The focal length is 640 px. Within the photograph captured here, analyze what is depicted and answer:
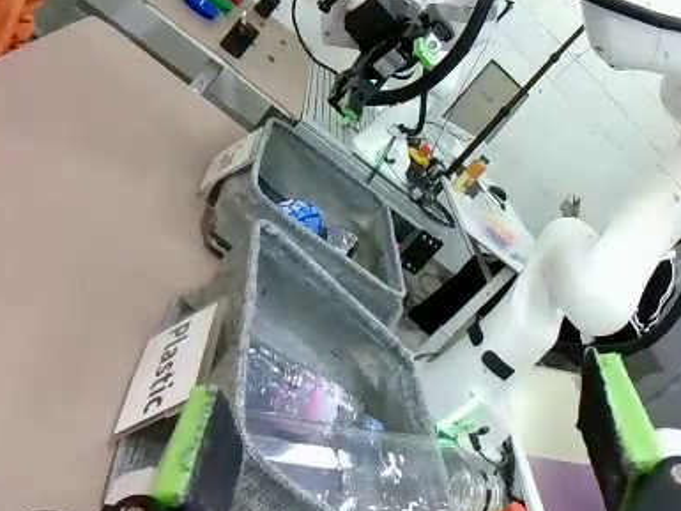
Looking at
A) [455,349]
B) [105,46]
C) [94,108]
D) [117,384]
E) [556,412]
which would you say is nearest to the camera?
[117,384]

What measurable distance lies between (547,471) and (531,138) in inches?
110.22

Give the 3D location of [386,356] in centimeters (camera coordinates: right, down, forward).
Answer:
(4.5, 10.0, 63.0)

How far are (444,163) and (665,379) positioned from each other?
170.5 cm

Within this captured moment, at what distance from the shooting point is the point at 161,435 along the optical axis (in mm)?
406

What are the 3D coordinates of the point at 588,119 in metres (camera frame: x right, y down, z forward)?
(1.426, -0.777, 3.445)

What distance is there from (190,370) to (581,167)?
11.684 ft

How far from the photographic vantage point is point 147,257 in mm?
584

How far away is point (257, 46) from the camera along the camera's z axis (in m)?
2.100

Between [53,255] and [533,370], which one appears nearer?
[53,255]

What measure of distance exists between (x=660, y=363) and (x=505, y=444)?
2396 mm

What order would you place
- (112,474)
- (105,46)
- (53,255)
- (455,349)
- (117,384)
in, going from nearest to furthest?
(112,474)
(117,384)
(53,255)
(105,46)
(455,349)

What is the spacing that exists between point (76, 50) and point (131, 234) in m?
0.341

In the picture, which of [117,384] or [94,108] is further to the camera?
[94,108]

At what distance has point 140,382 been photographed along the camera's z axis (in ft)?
1.467

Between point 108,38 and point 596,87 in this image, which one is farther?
point 596,87

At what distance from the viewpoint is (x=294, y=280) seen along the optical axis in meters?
0.586

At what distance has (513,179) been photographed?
11.884 feet

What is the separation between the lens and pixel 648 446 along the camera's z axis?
4.03 inches

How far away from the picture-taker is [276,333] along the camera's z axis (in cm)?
59.6

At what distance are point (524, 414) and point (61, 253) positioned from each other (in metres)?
0.910

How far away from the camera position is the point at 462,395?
961 mm

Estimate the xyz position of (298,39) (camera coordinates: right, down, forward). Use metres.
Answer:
(-0.192, -0.941, 2.694)
